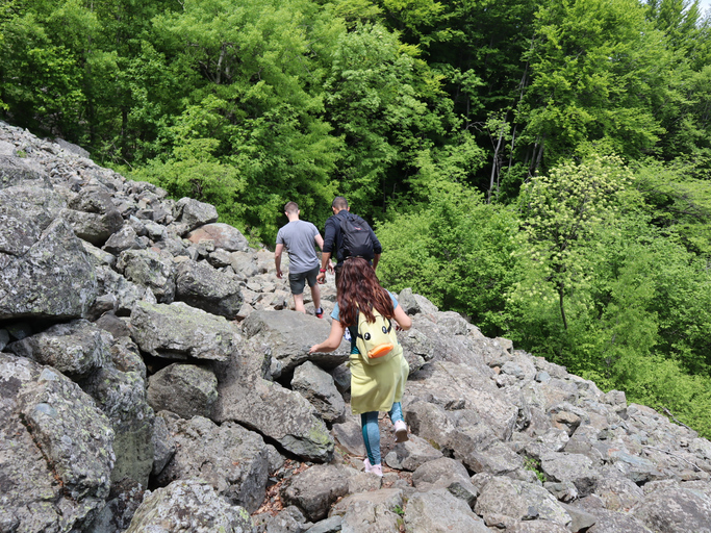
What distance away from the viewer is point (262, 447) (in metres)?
4.44

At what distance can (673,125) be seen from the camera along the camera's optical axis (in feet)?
112

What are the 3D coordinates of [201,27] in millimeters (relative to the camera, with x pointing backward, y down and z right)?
(-17031, -9117, -5890)

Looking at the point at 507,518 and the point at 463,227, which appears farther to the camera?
the point at 463,227

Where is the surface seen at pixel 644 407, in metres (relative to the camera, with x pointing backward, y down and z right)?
(-13.32, 4.06, 8.32)

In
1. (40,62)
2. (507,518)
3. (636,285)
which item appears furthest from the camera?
(636,285)

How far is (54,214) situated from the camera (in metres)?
4.16

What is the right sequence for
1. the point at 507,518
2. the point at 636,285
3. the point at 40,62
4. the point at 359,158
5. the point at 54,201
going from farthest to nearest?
the point at 359,158
the point at 636,285
the point at 40,62
the point at 54,201
the point at 507,518

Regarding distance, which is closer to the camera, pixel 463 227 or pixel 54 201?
pixel 54 201

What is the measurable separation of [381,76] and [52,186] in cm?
1969

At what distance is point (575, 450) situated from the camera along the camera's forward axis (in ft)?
22.8

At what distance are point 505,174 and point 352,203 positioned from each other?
495 inches

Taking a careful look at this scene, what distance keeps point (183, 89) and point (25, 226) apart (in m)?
16.9

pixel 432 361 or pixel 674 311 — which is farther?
pixel 674 311

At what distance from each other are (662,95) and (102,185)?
36077 mm

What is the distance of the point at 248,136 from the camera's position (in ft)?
61.7

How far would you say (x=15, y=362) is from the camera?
307cm

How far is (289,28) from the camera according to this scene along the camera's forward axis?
19129 mm

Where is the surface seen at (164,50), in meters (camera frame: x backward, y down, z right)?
(-19.41, -9.42, -8.32)

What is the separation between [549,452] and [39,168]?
391 inches

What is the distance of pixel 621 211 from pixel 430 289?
13690 millimetres

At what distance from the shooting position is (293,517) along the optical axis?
12.6ft

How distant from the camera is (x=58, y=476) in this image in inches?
108
